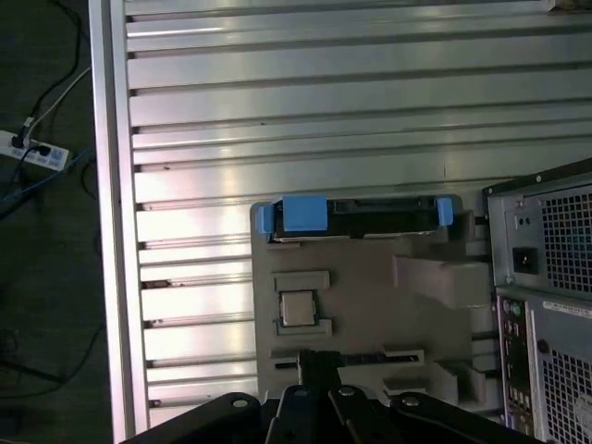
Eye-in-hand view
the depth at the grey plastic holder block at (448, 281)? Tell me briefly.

The camera is separated from the grey plastic holder block at (448, 281) by 233 mm.

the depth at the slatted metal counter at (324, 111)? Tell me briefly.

The camera is separated from the slatted metal counter at (324, 111) by 381 mm.

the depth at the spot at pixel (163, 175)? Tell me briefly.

The camera is separated from the spot at pixel (163, 175) by 375 mm.

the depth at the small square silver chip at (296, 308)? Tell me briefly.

The camera is separated from the small square silver chip at (296, 308) by 355 mm.

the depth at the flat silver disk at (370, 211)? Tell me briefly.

The camera is separated from the flat silver disk at (370, 211) by 223 mm.

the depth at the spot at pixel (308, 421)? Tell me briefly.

The camera is separated from the spot at pixel (308, 421) by 99 mm.

